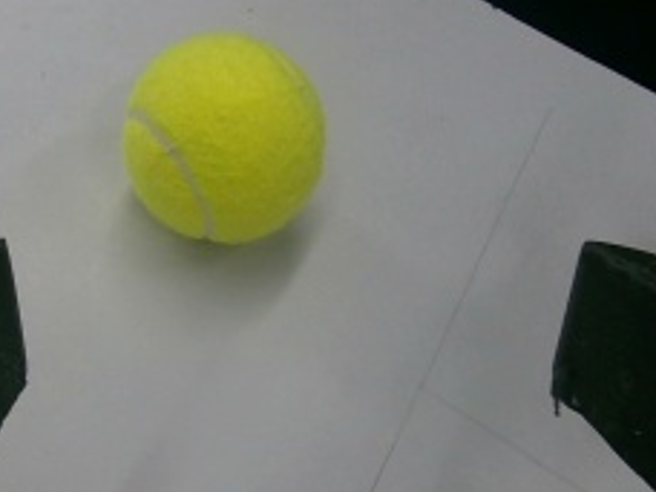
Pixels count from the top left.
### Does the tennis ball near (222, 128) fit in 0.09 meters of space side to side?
yes

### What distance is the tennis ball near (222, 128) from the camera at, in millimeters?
178

